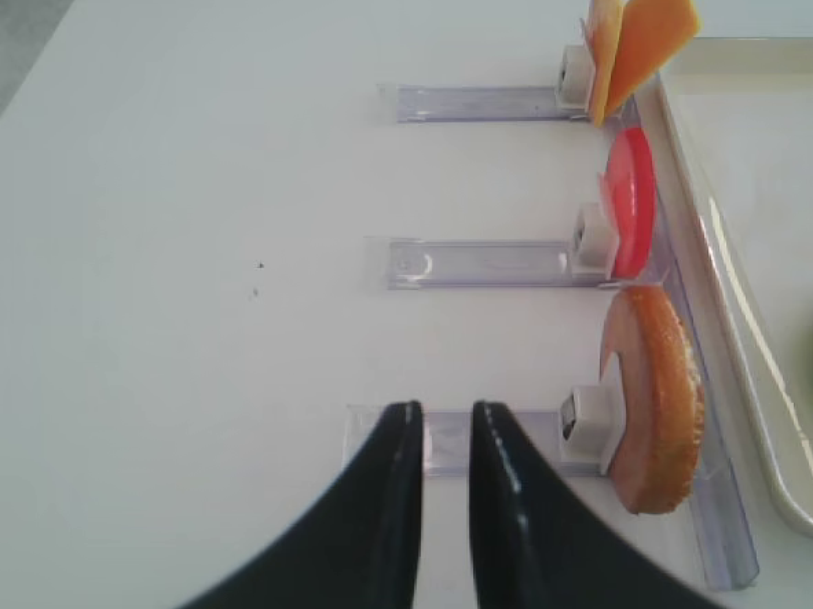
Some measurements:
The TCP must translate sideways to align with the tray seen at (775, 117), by 0.213 m right.
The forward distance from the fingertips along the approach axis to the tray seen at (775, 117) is 0.331 m.
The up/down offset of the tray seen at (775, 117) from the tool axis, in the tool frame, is 0.005 m up.
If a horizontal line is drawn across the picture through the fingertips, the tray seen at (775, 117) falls above it.
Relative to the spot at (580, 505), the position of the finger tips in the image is higher.
